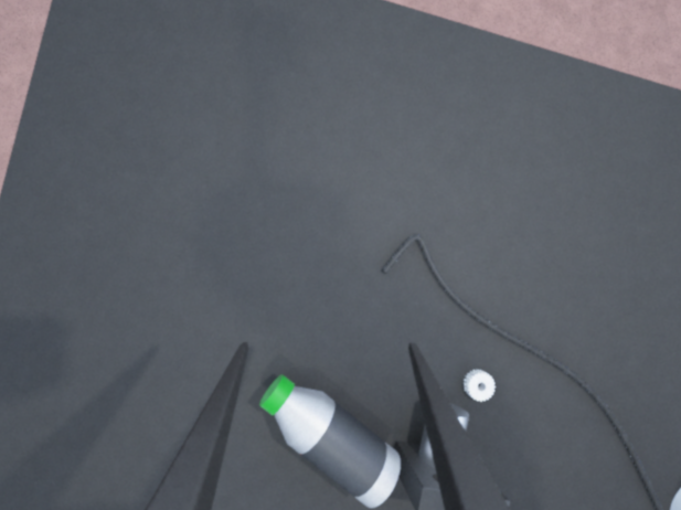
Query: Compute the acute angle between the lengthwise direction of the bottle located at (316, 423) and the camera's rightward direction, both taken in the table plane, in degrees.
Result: 40°
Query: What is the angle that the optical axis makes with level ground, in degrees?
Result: 82°
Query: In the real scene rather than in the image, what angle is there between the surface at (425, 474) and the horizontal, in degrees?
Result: 90°
